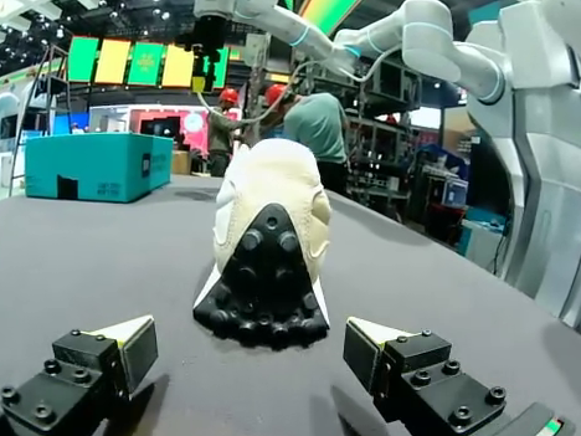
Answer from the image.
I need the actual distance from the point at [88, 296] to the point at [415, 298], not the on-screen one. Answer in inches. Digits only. 11.5
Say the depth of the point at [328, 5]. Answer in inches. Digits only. 153.3
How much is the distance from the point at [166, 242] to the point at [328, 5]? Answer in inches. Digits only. 221.8
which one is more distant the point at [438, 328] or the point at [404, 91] point at [404, 91]
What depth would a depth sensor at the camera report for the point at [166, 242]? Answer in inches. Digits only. 11.3
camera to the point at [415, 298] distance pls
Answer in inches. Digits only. 9.1
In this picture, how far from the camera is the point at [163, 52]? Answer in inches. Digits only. 164.6
